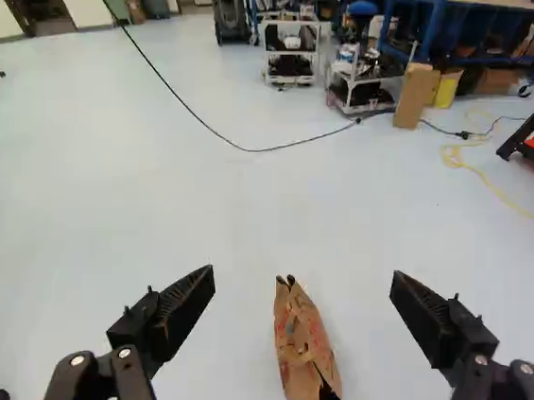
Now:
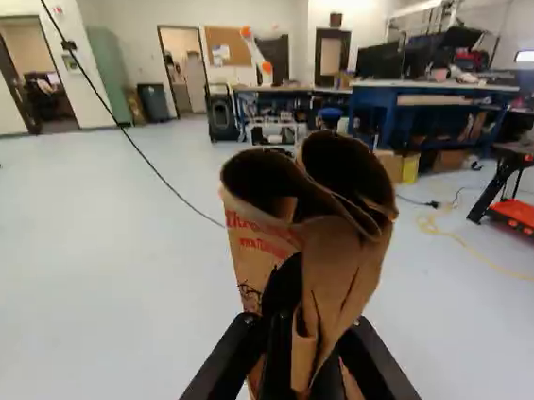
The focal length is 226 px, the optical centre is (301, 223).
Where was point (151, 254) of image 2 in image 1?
[169, 171]
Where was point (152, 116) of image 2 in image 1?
[150, 10]
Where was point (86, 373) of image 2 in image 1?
[127, 269]
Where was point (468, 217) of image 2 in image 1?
[497, 152]
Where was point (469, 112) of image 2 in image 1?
[532, 20]
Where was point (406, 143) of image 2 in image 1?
[449, 55]
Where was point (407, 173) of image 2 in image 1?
[443, 95]
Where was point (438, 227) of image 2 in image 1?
[462, 160]
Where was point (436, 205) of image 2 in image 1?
[466, 136]
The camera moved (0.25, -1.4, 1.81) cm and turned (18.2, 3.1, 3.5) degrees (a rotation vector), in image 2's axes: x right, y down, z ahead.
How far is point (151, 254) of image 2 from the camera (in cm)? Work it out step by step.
Match in image 1: (169, 171)
Lens distortion: small
Corrected for the turn = (169, 171) rotated by (-18.2, -3.1, -3.5) degrees = (154, 252)
Parallax in x = 154 − 151 = 3 px, too small to triangulate
Depth by eye ≈ 137.4 cm
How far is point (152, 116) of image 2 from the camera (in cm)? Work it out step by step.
Match in image 1: (150, 10)
Lens distortion: too large to triangulate
Depth by eye ≈ 499.8 cm
